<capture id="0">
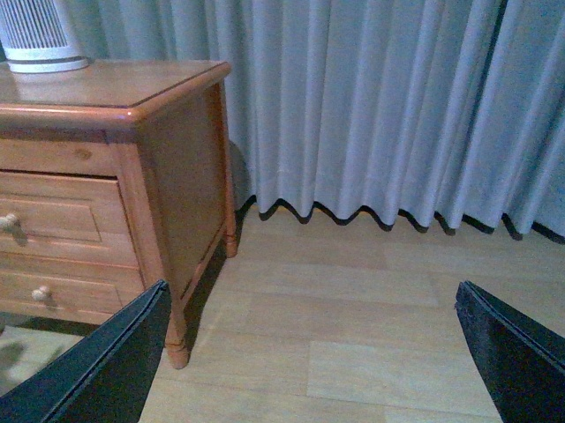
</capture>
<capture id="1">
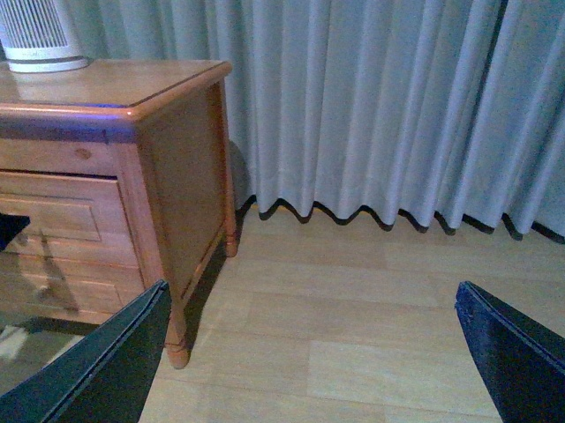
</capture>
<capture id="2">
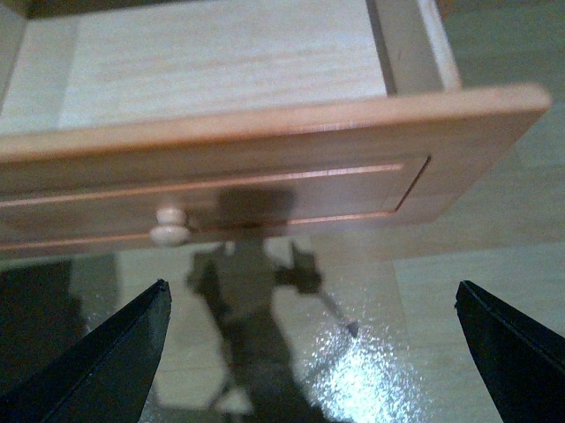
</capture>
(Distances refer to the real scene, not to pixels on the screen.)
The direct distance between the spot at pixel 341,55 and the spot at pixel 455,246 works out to 14.2 inches.
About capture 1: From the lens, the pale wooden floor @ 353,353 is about 27.9 inches away.
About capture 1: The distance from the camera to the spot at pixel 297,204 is 43.6 inches.
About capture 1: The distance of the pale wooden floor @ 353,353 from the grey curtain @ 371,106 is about 24.3 inches.
